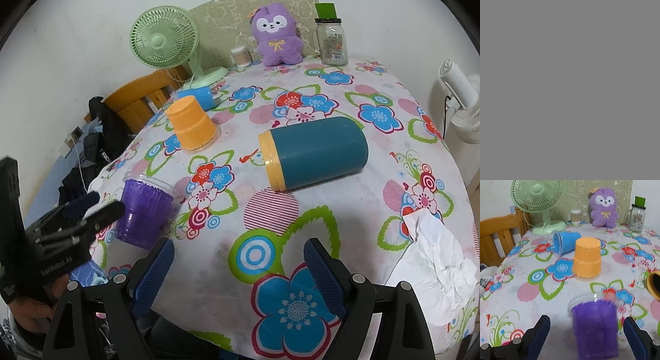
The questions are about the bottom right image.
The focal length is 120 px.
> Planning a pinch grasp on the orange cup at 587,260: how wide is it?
about 58 millimeters
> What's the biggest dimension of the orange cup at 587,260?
about 90 millimeters
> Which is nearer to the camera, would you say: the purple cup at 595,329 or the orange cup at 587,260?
the purple cup
